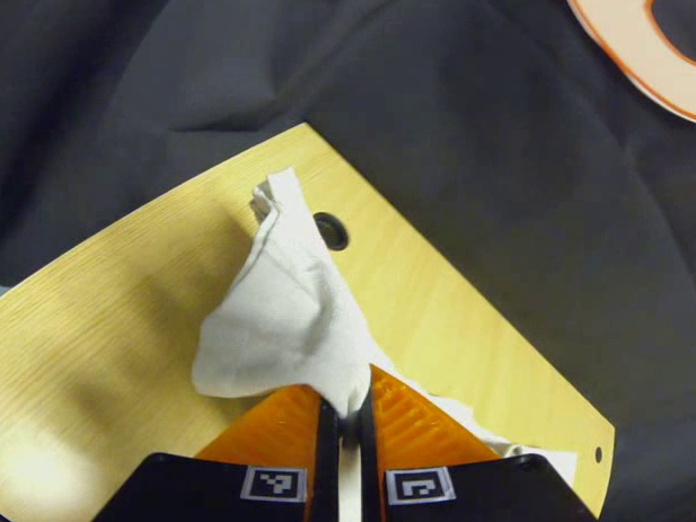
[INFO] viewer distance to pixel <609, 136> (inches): 12
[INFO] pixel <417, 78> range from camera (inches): 15
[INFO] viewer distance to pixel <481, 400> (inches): 17
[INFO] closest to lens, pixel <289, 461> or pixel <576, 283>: pixel <289, 461>
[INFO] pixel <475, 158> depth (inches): 17
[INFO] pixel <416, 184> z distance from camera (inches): 19
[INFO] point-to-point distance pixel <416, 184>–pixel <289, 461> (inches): 18
